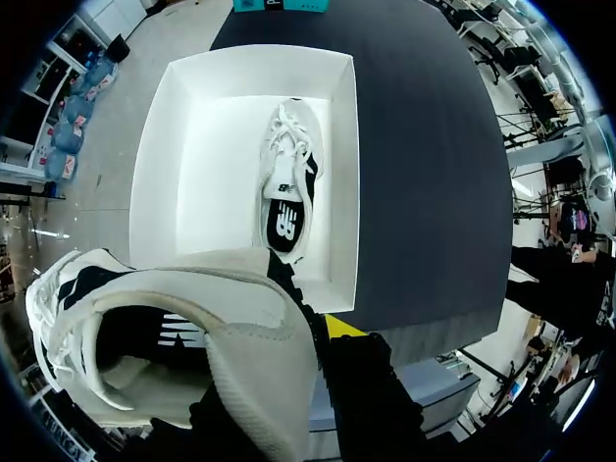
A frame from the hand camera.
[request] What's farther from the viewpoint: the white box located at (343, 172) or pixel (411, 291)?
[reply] pixel (411, 291)
